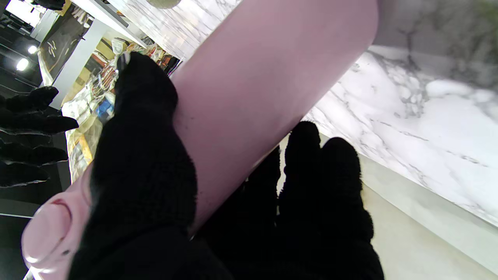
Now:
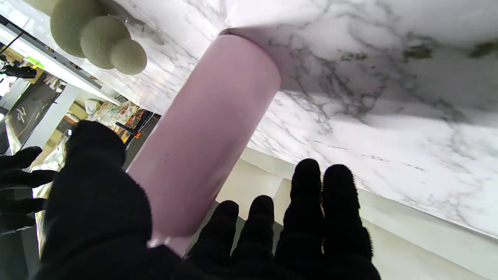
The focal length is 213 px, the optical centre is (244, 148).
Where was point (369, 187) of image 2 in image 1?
[427, 183]
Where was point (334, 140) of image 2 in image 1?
[414, 127]
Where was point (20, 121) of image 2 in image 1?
[51, 55]
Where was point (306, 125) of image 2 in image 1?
[382, 102]
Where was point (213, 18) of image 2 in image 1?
out of view
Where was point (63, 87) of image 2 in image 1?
[90, 22]
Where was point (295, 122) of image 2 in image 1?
[365, 96]
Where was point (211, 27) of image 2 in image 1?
out of view
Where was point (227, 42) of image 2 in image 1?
out of view
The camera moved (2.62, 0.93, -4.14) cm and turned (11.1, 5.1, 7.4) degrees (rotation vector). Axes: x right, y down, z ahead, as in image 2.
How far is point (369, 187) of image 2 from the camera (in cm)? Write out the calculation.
In image 1: (427, 183)
Lens distortion: small
With the camera's turn undone = (427, 183) rotated by (-11.1, -5.1, -7.4) degrees = (408, 201)
Disparity in x = 408 − 369 = 39 px
Pixels from centre = 408 − 244 = 164 px
Depth = (focal length × move right − pixels from centre × move ahead) ÷ disparity = (213 × 2.62 − 164 × (-4.14)) ÷ 39 = (558.06 − (-678.96)) ÷ 39 = 1237.02 ÷ 39 = 31.7 cm
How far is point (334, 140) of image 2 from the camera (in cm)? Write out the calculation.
In image 1: (414, 127)
Lens distortion: small
With the camera's turn undone = (414, 127) rotated by (-11.1, -5.1, -7.4) degrees = (382, 149)
Disparity in x = 382 − 334 = 48 px
Pixels from centre = 382 − 244 = 138 px
Depth = (focal length × move right − pixels from centre × move ahead) ÷ disparity = (213 × 2.62 − 138 × (-4.14)) ÷ 48 = (558.06 − (-571.32)) ÷ 48 = 1129.38 ÷ 48 = 23.5 cm
